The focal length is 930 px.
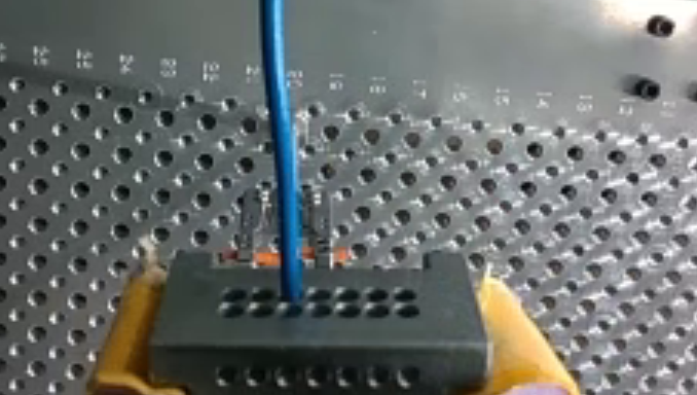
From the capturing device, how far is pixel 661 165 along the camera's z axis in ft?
1.52

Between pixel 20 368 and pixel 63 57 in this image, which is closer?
pixel 63 57

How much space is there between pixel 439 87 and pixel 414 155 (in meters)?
0.04

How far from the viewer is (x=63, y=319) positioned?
1.562 ft

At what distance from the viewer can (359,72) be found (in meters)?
0.44

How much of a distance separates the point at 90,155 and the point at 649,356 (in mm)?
305

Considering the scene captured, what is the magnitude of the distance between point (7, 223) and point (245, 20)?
0.16 m

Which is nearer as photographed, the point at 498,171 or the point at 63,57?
the point at 63,57

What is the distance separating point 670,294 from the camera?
1.595 ft

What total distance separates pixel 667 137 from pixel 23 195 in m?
0.32

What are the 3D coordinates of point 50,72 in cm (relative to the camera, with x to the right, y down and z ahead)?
(-14.0, -5.9, 43.1)

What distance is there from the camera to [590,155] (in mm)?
460

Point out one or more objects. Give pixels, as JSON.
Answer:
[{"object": "blue cable", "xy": [276, 41]}, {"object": "dark grey connector", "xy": [319, 313]}]

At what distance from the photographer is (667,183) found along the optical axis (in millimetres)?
467

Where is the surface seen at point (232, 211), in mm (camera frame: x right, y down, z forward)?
(-58, 7, 459)

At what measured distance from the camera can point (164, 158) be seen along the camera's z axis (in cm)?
45.3

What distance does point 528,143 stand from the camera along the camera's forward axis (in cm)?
45.6
